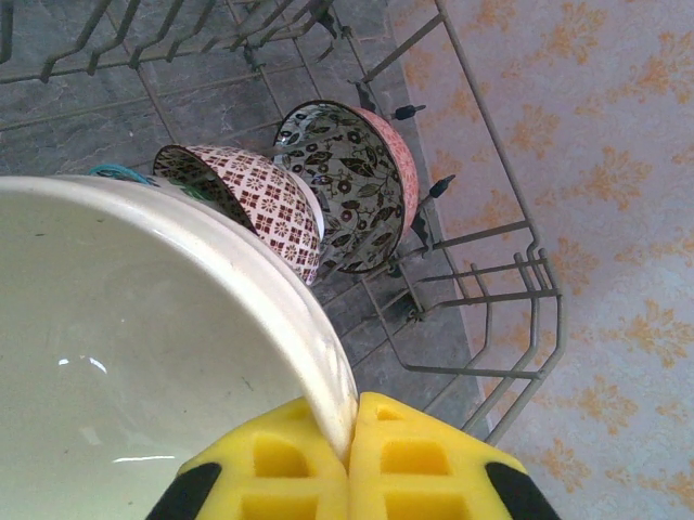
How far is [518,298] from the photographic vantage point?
466mm

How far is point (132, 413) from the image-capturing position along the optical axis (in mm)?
128

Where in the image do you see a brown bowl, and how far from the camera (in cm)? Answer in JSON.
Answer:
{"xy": [255, 195], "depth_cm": 20.3}

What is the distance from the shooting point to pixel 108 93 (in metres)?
0.30

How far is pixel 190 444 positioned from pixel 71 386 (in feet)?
0.12

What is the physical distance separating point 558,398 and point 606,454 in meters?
0.07

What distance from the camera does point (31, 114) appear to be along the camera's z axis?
270 millimetres

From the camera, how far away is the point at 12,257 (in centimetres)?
9.5

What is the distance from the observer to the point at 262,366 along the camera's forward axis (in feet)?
0.37

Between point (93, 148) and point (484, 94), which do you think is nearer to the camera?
point (93, 148)

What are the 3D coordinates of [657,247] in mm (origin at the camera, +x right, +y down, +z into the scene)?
(265, -8, 363)

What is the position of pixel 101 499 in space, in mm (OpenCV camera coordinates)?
(-73, 71, 123)

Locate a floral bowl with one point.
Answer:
[352,179]

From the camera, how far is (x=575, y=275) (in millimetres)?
423

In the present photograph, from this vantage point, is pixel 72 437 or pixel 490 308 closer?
pixel 72 437

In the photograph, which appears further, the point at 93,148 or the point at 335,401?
the point at 93,148

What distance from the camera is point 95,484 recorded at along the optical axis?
12.3 cm

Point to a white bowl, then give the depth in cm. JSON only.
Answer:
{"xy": [141, 358], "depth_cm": 12.4}

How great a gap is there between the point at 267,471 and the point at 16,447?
0.296 feet

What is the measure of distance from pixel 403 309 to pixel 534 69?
27.5 centimetres
